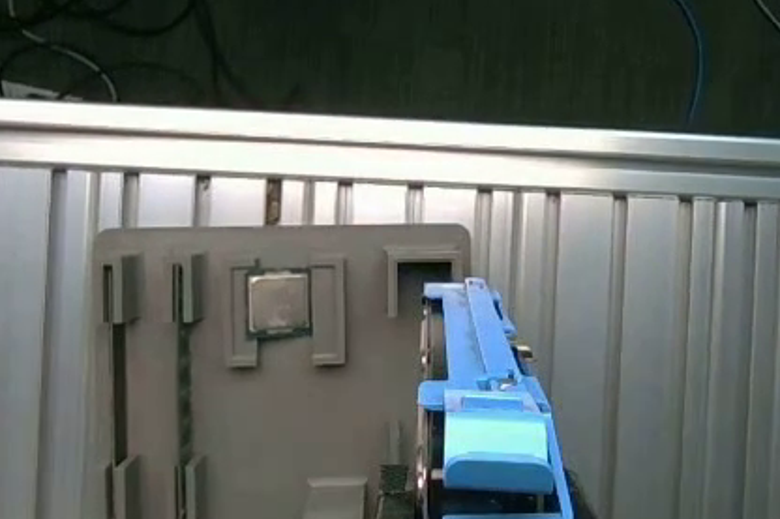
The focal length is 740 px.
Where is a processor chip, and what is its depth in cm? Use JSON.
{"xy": [278, 300], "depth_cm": 40.1}
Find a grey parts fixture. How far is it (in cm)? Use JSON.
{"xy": [220, 373], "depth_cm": 40.6}
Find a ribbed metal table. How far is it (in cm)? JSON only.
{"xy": [743, 317], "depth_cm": 43.6}
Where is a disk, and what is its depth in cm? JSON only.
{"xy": [499, 504], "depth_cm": 11.9}
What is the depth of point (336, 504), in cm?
39.7
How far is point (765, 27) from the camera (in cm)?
129.7
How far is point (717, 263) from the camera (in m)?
0.435
